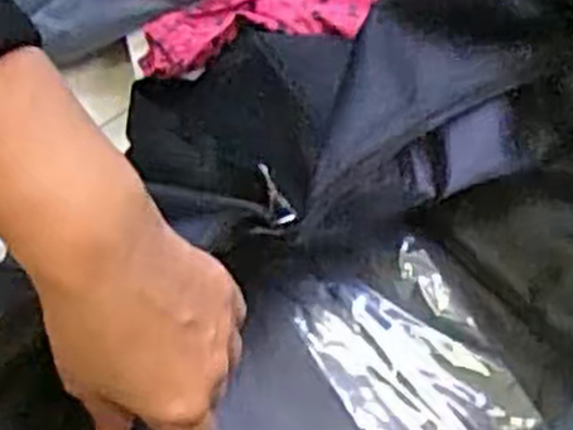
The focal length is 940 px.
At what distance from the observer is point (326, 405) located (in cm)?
59.6

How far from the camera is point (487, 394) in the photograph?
595 millimetres

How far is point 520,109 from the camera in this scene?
0.51 metres

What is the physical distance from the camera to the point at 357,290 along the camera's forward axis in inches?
24.05

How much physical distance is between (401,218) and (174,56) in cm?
18.1

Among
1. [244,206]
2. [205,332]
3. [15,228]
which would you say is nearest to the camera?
[15,228]

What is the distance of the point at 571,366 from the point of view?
58.9cm

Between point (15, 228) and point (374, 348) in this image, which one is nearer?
point (15, 228)

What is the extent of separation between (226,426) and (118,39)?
0.27 m

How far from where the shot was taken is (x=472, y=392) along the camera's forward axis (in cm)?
59.6

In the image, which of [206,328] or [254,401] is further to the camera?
[254,401]

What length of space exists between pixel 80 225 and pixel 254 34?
293mm

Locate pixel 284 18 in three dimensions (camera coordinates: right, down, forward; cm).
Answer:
(-0.1, -12.8, 60.3)

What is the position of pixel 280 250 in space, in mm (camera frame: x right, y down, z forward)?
(-4, 23, 619)

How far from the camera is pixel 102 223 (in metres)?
0.33

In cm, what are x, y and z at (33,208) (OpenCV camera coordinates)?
(-8.7, -0.2, 32.2)

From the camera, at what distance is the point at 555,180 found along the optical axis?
604 mm

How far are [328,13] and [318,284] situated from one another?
17.9 centimetres

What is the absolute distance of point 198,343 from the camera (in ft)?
1.24

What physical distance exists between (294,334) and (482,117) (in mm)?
190

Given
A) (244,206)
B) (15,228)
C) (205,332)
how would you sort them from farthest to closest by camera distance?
1. (244,206)
2. (205,332)
3. (15,228)

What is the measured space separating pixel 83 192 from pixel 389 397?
0.33 metres
